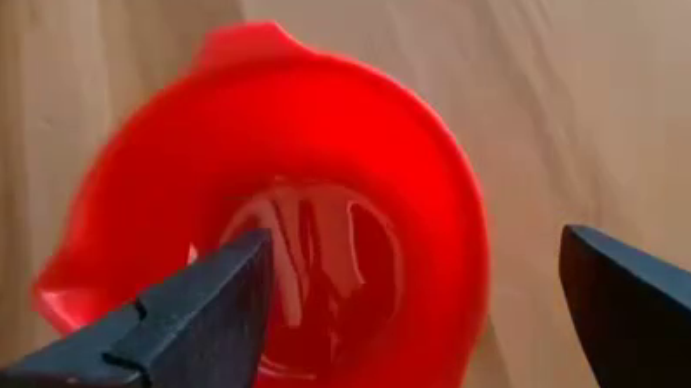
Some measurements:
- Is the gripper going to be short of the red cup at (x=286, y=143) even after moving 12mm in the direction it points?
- Yes.
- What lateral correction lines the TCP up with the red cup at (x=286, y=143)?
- 0.029m to the left.
